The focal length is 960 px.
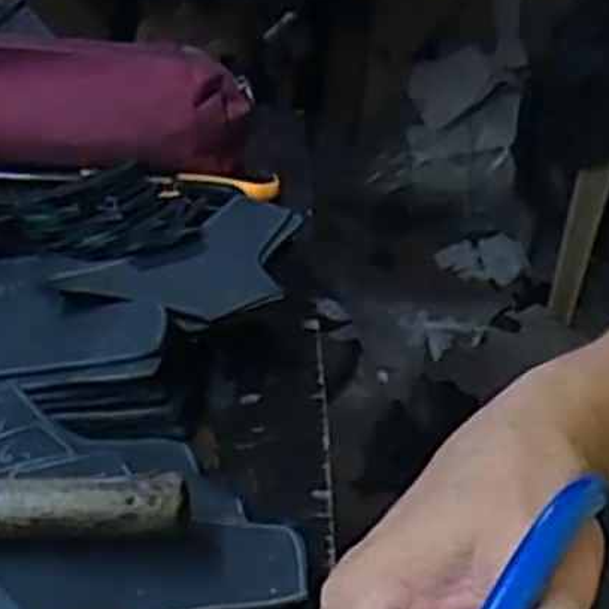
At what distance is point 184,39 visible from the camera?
5.821 feet

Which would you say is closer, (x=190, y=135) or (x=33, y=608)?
(x=33, y=608)

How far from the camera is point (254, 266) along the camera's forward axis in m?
0.477

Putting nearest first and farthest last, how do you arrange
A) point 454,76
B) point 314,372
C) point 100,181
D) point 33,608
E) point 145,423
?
point 33,608
point 145,423
point 314,372
point 100,181
point 454,76

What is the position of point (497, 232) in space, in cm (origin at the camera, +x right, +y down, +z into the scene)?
(39.4, -14.7, 202.0)

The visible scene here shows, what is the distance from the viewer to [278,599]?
0.333 metres

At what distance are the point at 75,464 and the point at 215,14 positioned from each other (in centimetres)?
135.2

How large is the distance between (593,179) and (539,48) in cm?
26.4

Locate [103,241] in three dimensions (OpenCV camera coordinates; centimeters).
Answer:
(-10.4, -3.3, 49.4)

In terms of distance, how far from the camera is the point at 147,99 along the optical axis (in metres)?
0.593

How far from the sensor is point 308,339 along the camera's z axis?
49.1 cm

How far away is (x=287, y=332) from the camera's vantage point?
0.486 meters

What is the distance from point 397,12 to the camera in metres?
1.840

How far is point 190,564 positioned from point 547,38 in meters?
1.621

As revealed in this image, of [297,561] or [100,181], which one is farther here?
[100,181]

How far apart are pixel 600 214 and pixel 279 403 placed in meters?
1.426

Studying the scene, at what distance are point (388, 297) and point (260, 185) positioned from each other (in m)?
1.351

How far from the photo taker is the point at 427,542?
0.241 m

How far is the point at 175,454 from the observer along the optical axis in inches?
15.61

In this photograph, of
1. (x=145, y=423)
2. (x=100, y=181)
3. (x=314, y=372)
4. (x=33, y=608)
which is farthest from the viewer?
(x=100, y=181)

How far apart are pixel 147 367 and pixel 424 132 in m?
1.626

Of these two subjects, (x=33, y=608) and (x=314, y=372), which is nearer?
(x=33, y=608)

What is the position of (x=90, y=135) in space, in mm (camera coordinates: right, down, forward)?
(-135, -106, 600)
